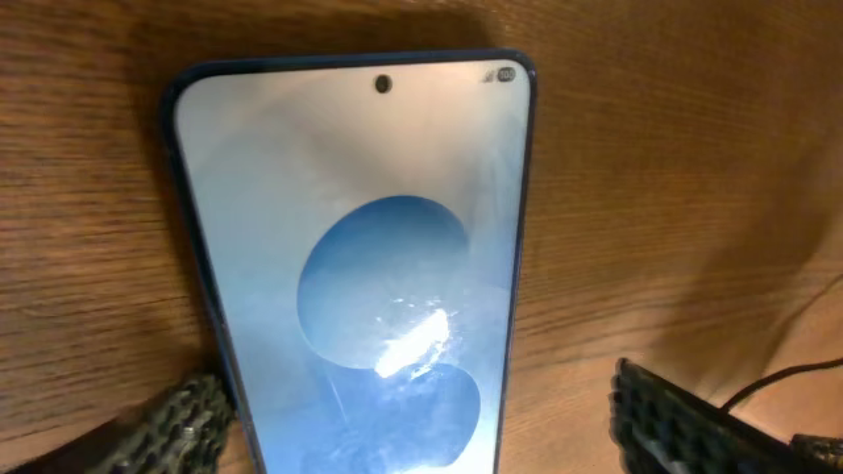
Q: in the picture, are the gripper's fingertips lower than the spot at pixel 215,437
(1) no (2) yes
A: 1
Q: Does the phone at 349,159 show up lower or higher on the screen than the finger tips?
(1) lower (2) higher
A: 2
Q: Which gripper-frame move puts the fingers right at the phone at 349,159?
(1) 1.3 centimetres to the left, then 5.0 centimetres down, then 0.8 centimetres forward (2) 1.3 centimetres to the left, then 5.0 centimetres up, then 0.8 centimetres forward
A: 2
